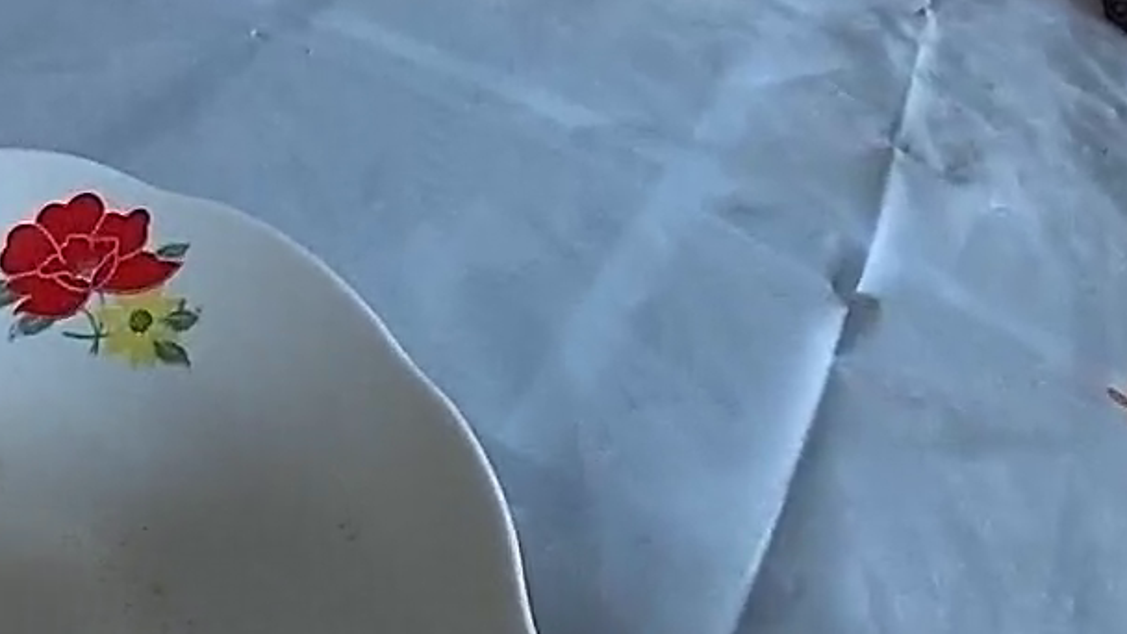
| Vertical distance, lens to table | 146 millimeters |
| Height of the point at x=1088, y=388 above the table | 0 millimeters |
